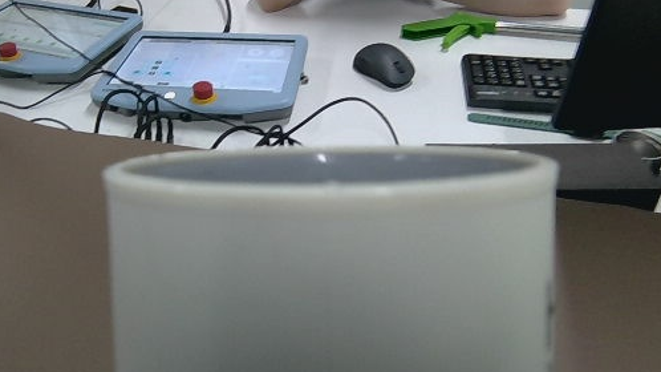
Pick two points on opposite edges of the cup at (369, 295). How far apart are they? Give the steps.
Actual size ≈ 9.6 cm
Edges: (112, 295), (551, 295)
Apparent size = 551 − 112 = 439 px
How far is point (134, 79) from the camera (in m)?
0.92
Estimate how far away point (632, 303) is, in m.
0.46
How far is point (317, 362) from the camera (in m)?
0.11
